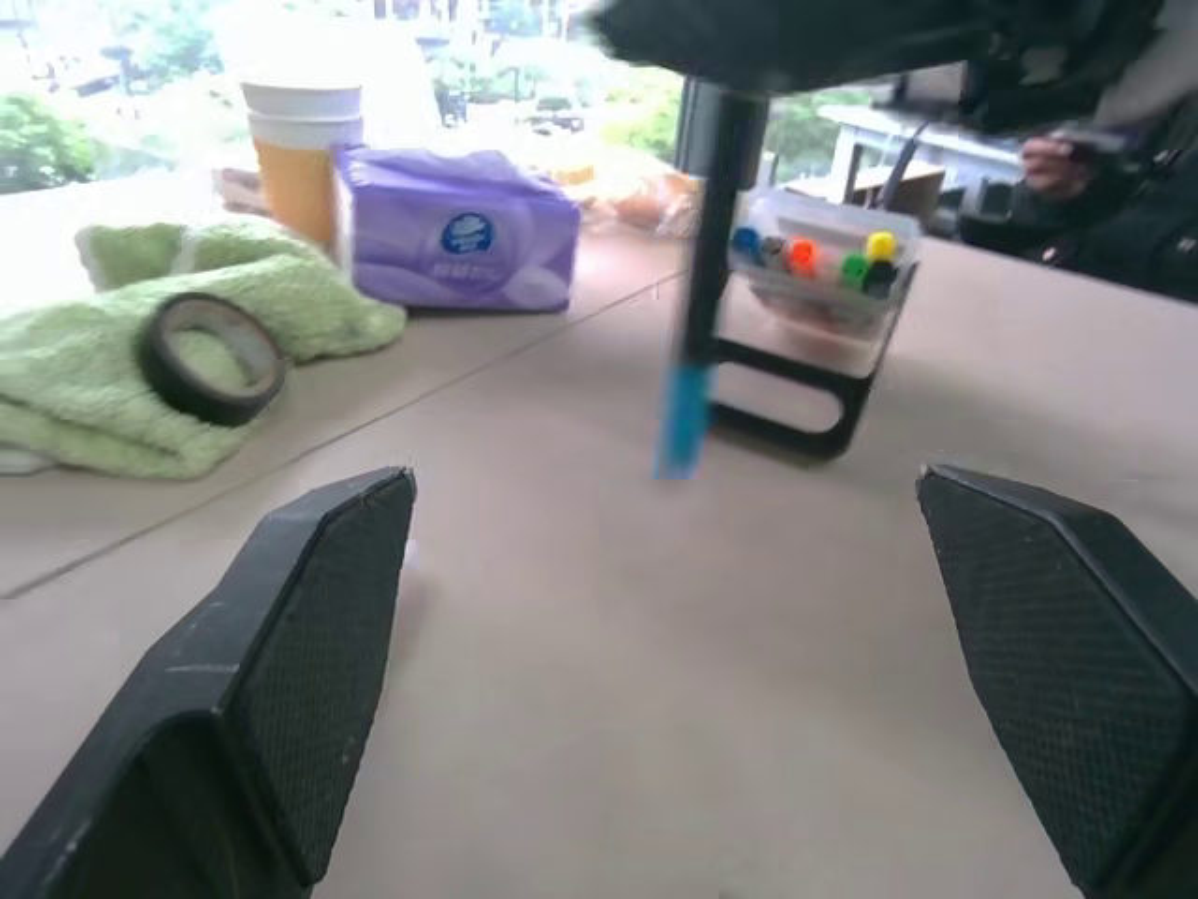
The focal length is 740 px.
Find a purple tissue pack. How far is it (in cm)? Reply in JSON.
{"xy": [438, 233], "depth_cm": 35.5}
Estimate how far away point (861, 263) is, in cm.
27.2
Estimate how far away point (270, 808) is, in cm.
6.1
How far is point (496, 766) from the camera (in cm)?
17.6
